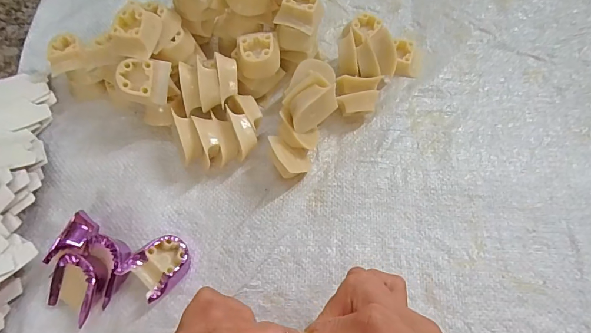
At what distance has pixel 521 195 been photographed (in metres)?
0.34

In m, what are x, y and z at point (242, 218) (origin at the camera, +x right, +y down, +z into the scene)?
(-0.048, 0.047, 0.324)

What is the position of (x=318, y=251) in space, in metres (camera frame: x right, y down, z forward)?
(0.020, 0.074, 0.315)

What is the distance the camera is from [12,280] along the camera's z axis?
0.944 ft

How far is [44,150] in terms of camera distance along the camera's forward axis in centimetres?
33.0

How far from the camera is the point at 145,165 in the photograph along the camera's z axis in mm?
334

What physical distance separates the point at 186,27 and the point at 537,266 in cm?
38.4

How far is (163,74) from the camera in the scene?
1.051ft

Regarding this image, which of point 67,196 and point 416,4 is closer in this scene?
point 67,196

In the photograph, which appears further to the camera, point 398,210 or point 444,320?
point 398,210

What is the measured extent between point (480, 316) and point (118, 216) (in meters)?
0.32

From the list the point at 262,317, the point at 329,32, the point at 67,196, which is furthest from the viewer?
the point at 329,32

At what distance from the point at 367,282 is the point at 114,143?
275 mm

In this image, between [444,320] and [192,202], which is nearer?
[444,320]

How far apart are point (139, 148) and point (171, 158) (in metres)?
0.03

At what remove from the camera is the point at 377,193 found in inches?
13.30

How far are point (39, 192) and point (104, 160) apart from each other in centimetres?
6.1

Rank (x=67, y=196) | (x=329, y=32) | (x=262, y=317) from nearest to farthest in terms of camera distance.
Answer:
(x=262, y=317) < (x=67, y=196) < (x=329, y=32)

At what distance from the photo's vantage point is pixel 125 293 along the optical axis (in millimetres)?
287

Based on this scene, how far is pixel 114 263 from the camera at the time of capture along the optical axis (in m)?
0.27

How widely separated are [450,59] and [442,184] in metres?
0.14

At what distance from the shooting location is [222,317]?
0.595ft

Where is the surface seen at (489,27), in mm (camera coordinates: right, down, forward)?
(211, -151, 413)
